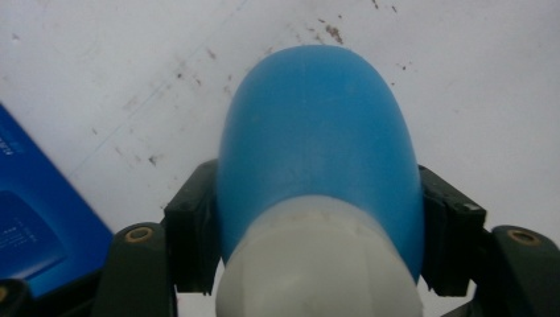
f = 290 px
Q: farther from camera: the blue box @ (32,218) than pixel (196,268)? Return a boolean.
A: true
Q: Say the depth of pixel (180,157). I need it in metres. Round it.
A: 0.24 m
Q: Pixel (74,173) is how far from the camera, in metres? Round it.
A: 0.26 m
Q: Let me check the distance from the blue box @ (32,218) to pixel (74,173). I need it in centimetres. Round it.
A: 5 cm
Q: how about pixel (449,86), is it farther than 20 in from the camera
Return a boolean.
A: false
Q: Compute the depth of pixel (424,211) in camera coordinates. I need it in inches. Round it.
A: 3 in
